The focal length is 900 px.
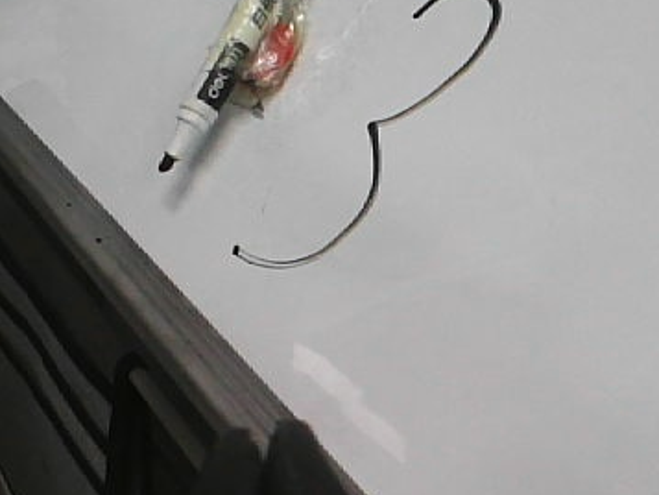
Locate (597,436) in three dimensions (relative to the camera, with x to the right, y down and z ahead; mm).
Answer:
(69, 49, 239)

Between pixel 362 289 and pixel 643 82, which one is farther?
pixel 362 289

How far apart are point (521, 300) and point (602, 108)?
0.064 metres

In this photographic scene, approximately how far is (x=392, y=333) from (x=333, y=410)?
0.031 m

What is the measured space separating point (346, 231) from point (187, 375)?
74 mm

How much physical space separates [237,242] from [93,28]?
18.1 centimetres

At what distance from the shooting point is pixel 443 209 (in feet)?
0.963

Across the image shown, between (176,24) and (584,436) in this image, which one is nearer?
(584,436)

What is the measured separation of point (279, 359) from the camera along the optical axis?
0.990 feet

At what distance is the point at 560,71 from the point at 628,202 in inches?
2.13

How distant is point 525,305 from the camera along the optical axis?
0.264 m

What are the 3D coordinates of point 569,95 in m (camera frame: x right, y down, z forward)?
(0.074, -0.047, 0.287)

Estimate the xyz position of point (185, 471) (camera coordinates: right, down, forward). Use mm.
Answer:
(-71, 110, 441)

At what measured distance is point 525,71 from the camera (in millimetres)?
300

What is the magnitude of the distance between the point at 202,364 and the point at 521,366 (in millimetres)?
110

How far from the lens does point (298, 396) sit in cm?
29.3

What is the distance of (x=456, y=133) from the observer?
0.997 ft

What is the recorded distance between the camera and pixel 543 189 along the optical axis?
27.7cm

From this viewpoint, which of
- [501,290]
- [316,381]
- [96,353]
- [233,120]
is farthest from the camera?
[96,353]

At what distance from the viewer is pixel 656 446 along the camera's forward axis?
0.231 m

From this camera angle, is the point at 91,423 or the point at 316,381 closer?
the point at 316,381

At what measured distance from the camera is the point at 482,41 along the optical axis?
0.315m

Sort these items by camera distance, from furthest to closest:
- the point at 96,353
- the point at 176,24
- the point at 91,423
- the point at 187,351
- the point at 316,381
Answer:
the point at 91,423, the point at 96,353, the point at 176,24, the point at 187,351, the point at 316,381
